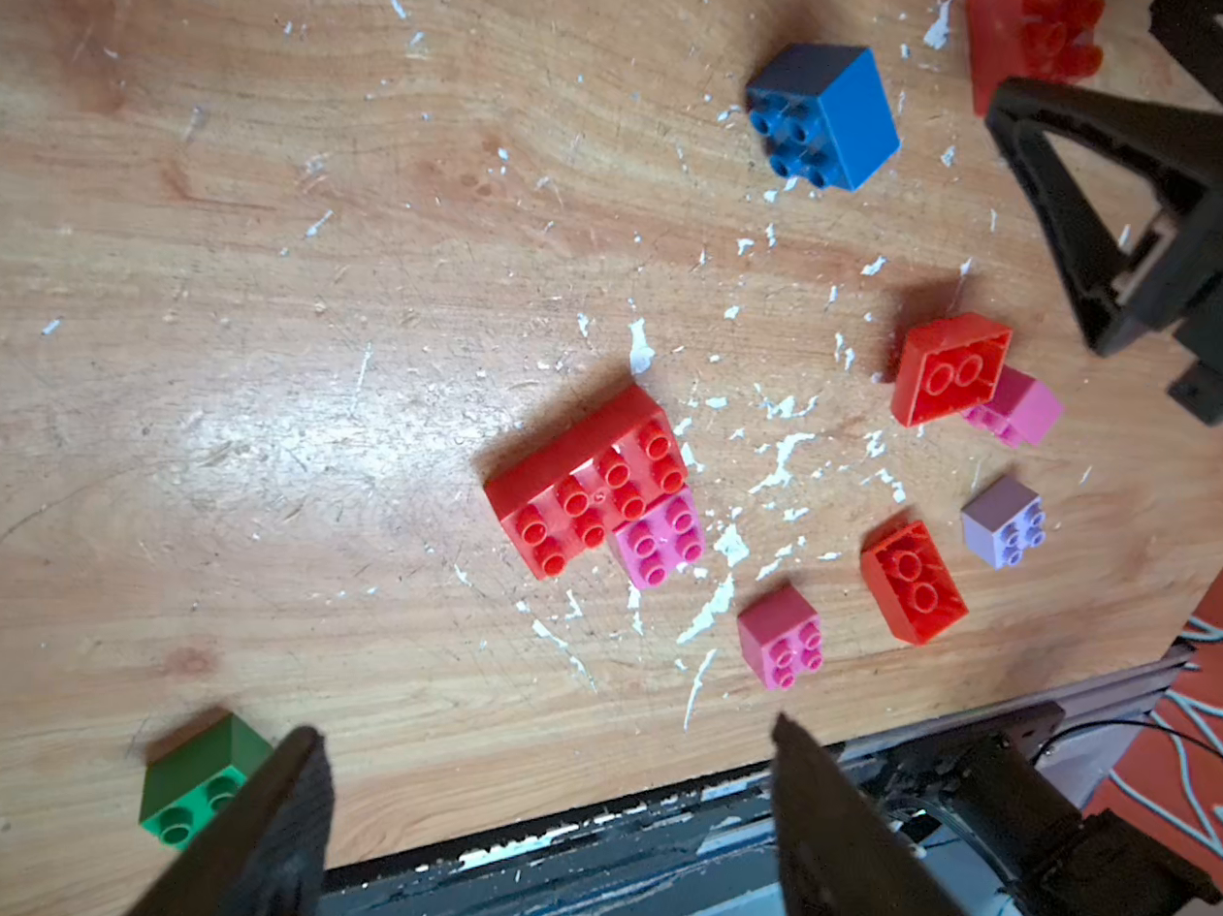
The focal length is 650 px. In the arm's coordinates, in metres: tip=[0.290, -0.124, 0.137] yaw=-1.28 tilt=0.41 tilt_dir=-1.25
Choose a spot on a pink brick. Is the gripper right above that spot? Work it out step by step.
Pink brick: at (661, 545)
Where the gripper would land: (381, 395)
Gap right in the image: about 0.091 m
Gap up in the image: about -0.067 m
Image right, in the arm's axes = (cos(yaw), sin(yaw)) = (cos(-1.28), sin(-1.28)) = (0.287, -0.958)
Image up, in the arm's axes = (-sin(yaw), cos(yaw)) = (0.958, 0.287)
Move = gap right * image right + gap up * image up = 0.091 * (0.287, -0.958) + (-0.067) * (0.958, 0.287) = (-0.038, -0.106) m
Goal = tip + move = (0.290, -0.124) + (-0.038, -0.106) = (0.252, -0.230) m
Distance to move = sqrt((-0.038)^2 + (-0.106)^2) = 0.113 m
Lined up (within 0.02 m)? 0.113 >= 0.02, so no
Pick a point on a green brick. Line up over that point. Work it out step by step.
Green brick: at (190, 783)
Where the gripper would land: (381, 395)
Gap right in the image: about -0.075 m
Gap up in the image: about -0.108 m
Image right, in the arm's axes = (cos(yaw), sin(yaw)) = (cos(-1.28), sin(-1.28)) = (0.287, -0.958)
Image up, in the arm's axes = (-sin(yaw), cos(yaw)) = (0.958, 0.287)
Move = gap right * image right + gap up * image up = -0.075 * (0.287, -0.958) + (-0.108) * (0.958, 0.287) = (-0.125, 0.041) m
Goal = tip + move = (0.290, -0.124) + (-0.125, 0.041) = (0.165, -0.083) m
Distance to move = sqrt((-0.125)^2 + 0.041^2) = 0.132 m
Lined up to begin with (within 0.02 m)? 0.132 >= 0.02, so no
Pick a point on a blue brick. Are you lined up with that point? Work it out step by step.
Blue brick: at (817, 93)
Where the gripper would land: (381, 395)
Gap right in the image: about 0.118 m
Gap up in the image: about 0.075 m
Image right, in the arm's axes = (cos(yaw), sin(yaw)) = (cos(-1.28), sin(-1.28)) = (0.287, -0.958)
Image up, in the arm's axes = (-sin(yaw), cos(yaw)) = (0.958, 0.287)
Move = gap right * image right + gap up * image up = 0.118 * (0.287, -0.958) + 0.075 * (0.958, 0.287) = (0.106, -0.092) m
Goal = tip + move = (0.290, -0.124) + (0.106, -0.092) = (0.396, -0.216) m
Distance to move = sqrt(0.106^2 + (-0.092)^2) = 0.140 m
Lined up (within 0.02 m)? 0.140 >= 0.02, so no
